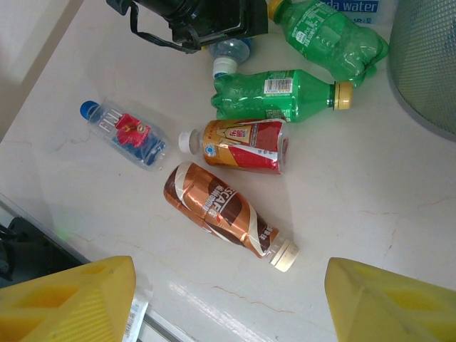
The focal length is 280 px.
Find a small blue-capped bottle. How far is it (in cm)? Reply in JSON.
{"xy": [135, 137], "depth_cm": 37.2}
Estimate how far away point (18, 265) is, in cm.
35.5
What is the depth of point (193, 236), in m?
0.36
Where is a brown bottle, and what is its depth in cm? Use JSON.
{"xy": [206, 199], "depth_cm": 30.2}
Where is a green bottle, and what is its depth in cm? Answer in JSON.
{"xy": [290, 95], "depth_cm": 30.4}
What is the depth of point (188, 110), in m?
0.41
